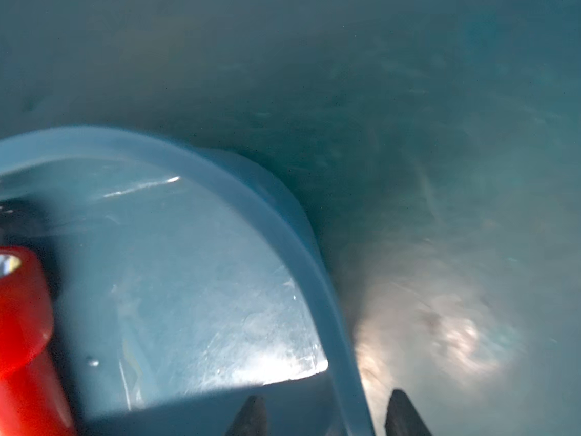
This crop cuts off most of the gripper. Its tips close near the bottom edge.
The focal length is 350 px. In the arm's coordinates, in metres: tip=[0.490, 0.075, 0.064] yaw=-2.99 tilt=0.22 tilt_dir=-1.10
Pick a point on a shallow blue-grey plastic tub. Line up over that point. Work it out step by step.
Shallow blue-grey plastic tub: at (194, 297)
Where the gripper would land: (323, 324)
Offset right in the picture ≈ -0.053 m
Offset up in the picture ≈ 0.013 m
Picture right, in the arm's axes = (cos(yaw), sin(yaw)) = (cos(-2.99), sin(-2.99)) = (-0.989, -0.151)
Picture up, in the arm's axes = (-sin(yaw), cos(yaw)) = (0.151, -0.989)
Move = offset right * picture right + offset up * picture up = -0.053 * (-0.989, -0.151) + 0.013 * (0.151, -0.989) = (0.054, -0.005) m
New position = tip + move = (0.490, 0.075) + (0.054, -0.005) = (0.544, 0.070) m
Length of the move = sqrt(0.054^2 + (-0.005)^2) = 0.054 m
Lined up before the move (within 0.02 m)? 0.054 >= 0.02, so no
